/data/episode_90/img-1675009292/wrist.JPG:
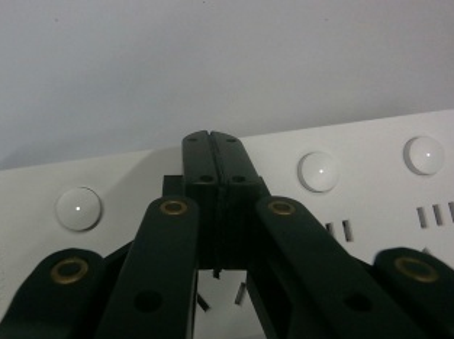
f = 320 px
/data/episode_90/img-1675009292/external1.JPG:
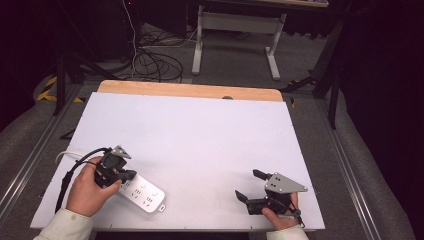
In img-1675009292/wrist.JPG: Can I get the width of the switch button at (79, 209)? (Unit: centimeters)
Around 1.4 cm.
